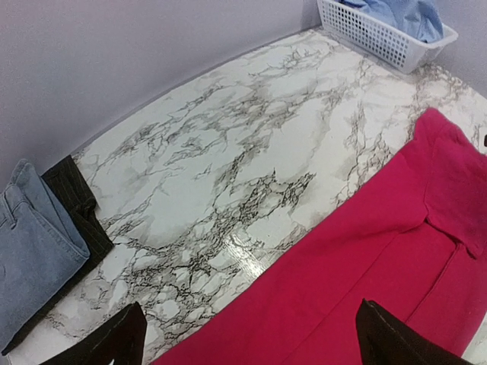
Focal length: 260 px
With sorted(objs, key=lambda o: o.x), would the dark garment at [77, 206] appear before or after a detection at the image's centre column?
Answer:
before
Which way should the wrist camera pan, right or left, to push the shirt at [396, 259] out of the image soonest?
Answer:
left
